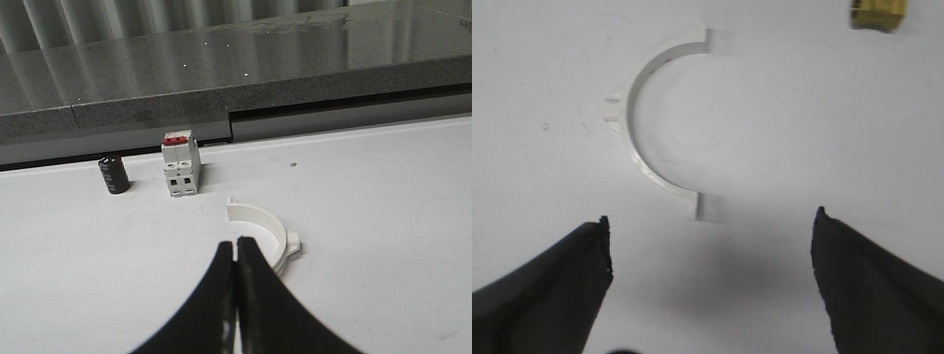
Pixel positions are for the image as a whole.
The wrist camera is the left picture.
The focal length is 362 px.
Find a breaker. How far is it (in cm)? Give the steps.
Pixel: (180, 164)
Edge pixels: (178, 131), (185, 195)
Apparent span = sqrt((185 - 178)^2 + (195 - 131)^2) = 64 px
Actual span ≈ 8.2 cm
Depth = focal length * actual span / apparent span = 362 * 8.2 / 64 = 46.4 cm
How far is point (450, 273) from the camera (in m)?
0.310
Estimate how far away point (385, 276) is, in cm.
31.7
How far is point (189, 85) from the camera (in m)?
0.559
